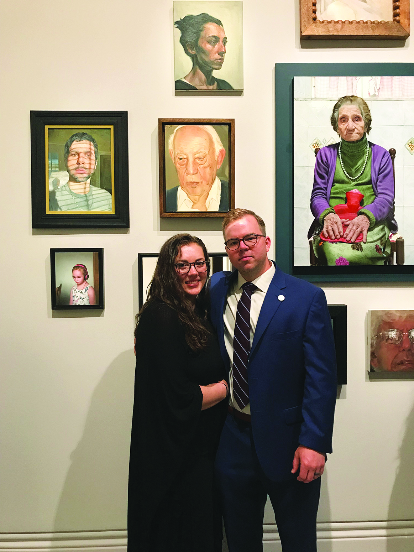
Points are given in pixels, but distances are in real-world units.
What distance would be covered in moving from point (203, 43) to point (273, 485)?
6.28 ft

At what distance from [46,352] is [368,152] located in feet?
6.00

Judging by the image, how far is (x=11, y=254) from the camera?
1.90 m

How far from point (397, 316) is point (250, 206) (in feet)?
2.92

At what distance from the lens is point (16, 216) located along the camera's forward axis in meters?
1.90

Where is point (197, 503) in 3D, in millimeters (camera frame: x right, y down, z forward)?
(-34, 839, 1463)

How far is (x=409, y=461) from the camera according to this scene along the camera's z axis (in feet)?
6.48

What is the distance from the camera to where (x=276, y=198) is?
191 centimetres

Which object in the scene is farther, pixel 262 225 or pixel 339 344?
pixel 339 344

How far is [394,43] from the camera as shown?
1915 millimetres

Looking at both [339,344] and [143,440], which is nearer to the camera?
[143,440]

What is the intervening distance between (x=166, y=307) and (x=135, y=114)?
1014 mm

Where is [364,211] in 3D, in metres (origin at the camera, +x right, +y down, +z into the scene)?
(0.75, -0.31, 1.89)

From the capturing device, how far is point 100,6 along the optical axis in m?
1.86

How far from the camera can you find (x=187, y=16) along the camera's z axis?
1842mm

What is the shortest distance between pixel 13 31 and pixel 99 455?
2.06 metres

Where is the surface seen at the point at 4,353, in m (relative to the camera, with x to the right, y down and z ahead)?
(-0.98, 0.37, 1.92)

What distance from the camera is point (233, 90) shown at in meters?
1.87

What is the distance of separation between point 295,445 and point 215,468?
327mm

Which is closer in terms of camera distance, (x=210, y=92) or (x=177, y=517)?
(x=177, y=517)

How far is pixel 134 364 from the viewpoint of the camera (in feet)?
6.34
